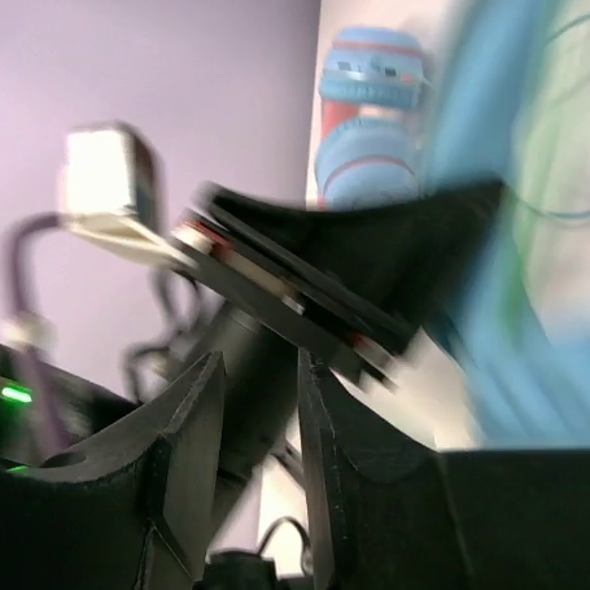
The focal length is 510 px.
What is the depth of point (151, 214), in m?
0.21
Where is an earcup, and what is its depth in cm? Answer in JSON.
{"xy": [367, 158], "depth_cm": 35.0}
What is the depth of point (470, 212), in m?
0.20
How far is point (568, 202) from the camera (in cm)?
25.6
